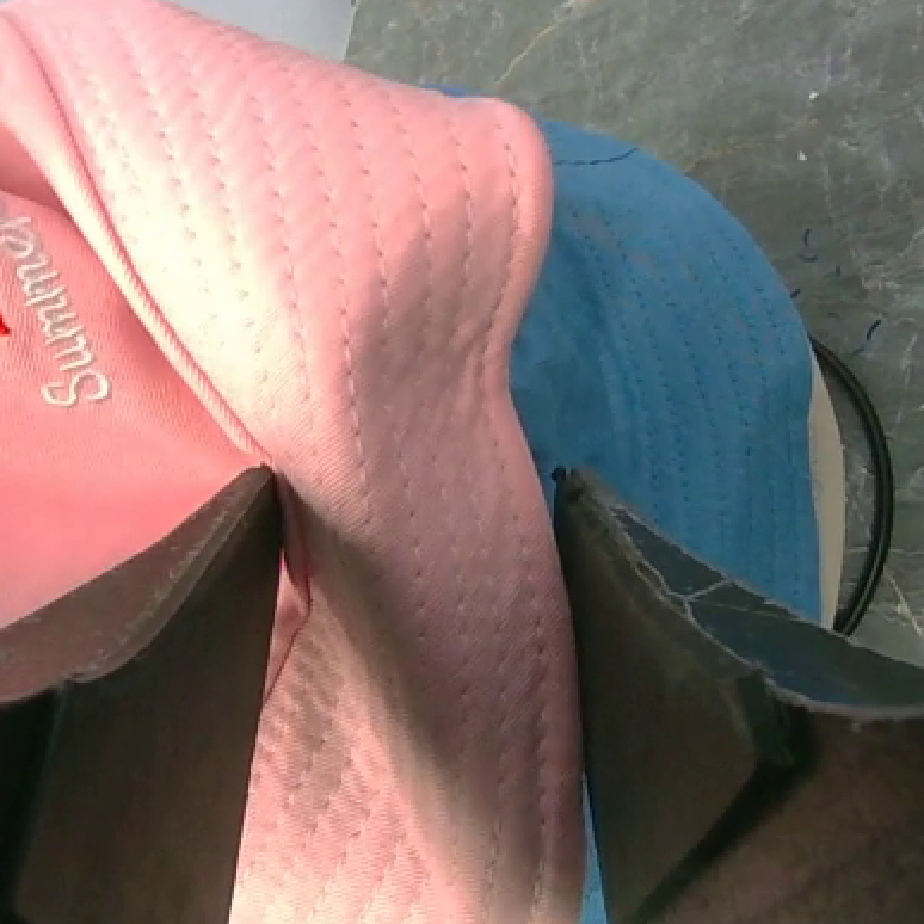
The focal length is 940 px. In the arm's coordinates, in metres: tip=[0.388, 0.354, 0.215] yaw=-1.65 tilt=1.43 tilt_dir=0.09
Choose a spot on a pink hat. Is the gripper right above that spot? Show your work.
Pink hat: at (15, 282)
Where the gripper would land: (415, 497)
Offset right in the picture ≈ -0.019 m
Offset up in the picture ≈ 0.025 m
Picture right, in the arm's axes = (cos(yaw), sin(yaw)) = (cos(-1.65), sin(-1.65)) = (-0.079, -0.997)
Picture up, in the arm's axes = (-sin(yaw), cos(yaw)) = (0.997, -0.079)
Move = offset right · picture right + offset up · picture up = -0.019 · (-0.079, -0.997) + 0.025 · (0.997, -0.079) = (0.026, 0.017) m
Target = tip + move = (0.388, 0.354) + (0.026, 0.017) = (0.414, 0.371) m
Length of the move = √(0.026² + 0.017²) = 0.031 m
Lined up (within 0.02 m)? 0.031 ≥ 0.02, so no
